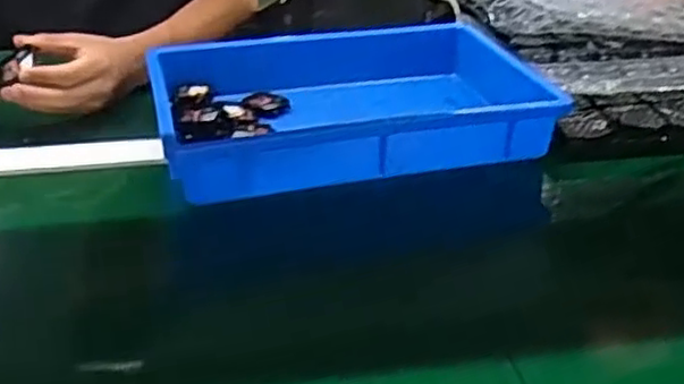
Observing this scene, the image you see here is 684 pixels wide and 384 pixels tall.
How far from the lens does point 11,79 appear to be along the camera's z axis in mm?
716

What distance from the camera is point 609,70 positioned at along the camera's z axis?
801 mm

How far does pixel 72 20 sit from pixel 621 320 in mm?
1061

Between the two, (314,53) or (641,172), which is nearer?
(641,172)

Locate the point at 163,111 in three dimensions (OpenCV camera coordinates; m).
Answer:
(-0.155, -0.070, 0.649)

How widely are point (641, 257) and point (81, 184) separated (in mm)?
966

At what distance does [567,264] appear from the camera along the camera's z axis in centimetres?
138.0

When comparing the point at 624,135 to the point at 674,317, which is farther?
the point at 674,317

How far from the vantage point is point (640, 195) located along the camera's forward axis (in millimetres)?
811

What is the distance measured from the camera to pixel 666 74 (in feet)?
2.584

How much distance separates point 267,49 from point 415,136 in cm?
25.1

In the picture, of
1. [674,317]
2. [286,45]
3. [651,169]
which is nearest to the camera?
[651,169]

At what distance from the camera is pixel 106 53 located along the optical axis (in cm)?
74.5

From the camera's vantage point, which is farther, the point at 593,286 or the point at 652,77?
the point at 593,286

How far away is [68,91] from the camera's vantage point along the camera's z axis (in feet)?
2.386

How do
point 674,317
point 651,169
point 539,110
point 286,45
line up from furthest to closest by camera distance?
point 674,317 > point 286,45 > point 651,169 > point 539,110

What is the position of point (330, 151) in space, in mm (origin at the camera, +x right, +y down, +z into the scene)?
(-10, -36, 665)

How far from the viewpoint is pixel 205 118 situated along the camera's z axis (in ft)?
2.416

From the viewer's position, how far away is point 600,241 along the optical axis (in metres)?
1.342

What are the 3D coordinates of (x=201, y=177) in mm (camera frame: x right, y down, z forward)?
(-118, -12, 627)

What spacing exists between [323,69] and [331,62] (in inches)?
0.54

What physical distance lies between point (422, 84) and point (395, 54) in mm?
50

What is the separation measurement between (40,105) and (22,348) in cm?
69.7
